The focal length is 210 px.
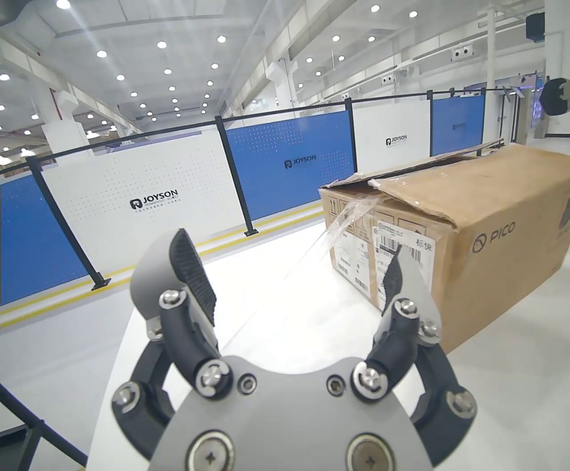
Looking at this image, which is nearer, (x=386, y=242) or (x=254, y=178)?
(x=386, y=242)

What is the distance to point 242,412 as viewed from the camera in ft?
0.167

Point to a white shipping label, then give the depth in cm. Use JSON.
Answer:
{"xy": [391, 244], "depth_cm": 23.9}

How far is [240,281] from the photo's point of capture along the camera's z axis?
450mm

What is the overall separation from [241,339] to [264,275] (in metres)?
0.159

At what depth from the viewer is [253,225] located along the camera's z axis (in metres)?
2.410

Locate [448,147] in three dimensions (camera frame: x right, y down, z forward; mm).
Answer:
(2418, -1349, 3140)

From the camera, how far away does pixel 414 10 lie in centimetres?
432.1

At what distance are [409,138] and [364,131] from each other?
0.843 meters

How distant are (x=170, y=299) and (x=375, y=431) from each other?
0.238ft

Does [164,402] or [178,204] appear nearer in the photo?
[164,402]

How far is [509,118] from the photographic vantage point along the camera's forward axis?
3.478 meters

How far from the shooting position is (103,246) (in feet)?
6.071

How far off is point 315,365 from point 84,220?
233.1 centimetres

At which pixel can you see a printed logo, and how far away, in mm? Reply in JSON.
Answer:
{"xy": [495, 234], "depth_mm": 177}

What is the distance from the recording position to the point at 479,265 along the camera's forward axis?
187 millimetres

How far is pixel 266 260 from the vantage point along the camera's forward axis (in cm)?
51.1

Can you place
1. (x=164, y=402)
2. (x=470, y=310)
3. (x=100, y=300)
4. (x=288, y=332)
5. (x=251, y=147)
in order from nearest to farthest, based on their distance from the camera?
(x=164, y=402)
(x=470, y=310)
(x=288, y=332)
(x=100, y=300)
(x=251, y=147)

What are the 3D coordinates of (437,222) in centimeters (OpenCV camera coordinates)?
(12.6, -1.1, 17.9)
